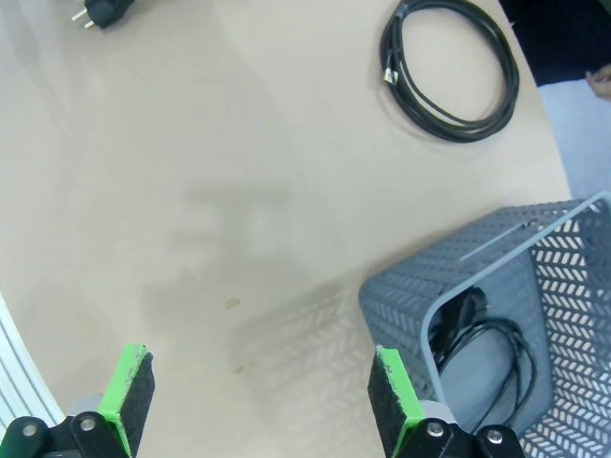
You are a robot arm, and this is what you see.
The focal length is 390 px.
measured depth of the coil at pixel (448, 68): 0.36 m.
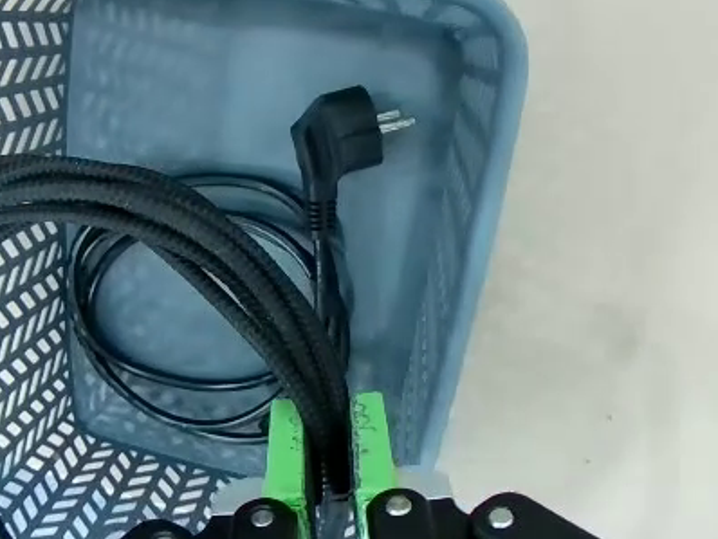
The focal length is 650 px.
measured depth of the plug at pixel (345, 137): 0.27 m.
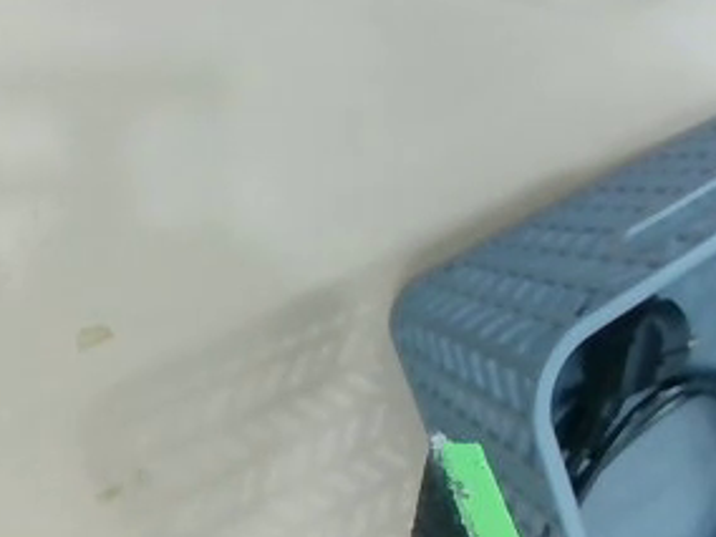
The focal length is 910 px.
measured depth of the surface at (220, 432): 0.33 m.
